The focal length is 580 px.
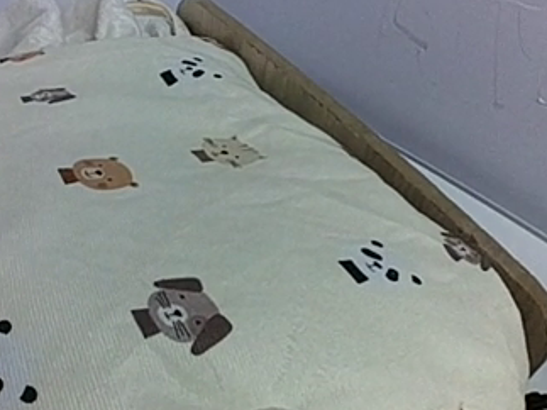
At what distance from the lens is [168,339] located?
169 mm

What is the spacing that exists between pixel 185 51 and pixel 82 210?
0.170m

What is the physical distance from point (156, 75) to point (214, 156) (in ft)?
0.284

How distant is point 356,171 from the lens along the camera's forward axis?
0.272 meters

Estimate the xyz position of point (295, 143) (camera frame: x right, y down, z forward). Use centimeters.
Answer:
(1.1, -3.0, 28.1)

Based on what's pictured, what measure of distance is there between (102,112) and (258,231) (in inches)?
4.47

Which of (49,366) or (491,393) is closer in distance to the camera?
(49,366)

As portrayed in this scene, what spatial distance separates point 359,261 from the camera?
0.215 m

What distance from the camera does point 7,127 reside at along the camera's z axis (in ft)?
0.841

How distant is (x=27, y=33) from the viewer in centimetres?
38.1

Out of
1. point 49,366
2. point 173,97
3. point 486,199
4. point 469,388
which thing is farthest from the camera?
point 486,199

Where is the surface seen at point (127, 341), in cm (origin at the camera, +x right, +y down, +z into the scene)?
(-4.3, 4.0, 16.5)

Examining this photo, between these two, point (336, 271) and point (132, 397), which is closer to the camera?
point (132, 397)

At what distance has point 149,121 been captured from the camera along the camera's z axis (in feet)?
0.904

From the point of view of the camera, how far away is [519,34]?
480 millimetres

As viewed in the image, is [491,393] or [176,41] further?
[176,41]

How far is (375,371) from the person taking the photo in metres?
0.184

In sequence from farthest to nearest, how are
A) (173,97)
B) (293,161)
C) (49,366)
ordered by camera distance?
1. (173,97)
2. (293,161)
3. (49,366)

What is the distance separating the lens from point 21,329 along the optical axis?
16.0cm

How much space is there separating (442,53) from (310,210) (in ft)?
1.211

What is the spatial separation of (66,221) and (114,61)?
0.154 meters

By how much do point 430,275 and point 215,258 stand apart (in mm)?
85

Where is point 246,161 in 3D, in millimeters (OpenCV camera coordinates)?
(-12, -20, 261)
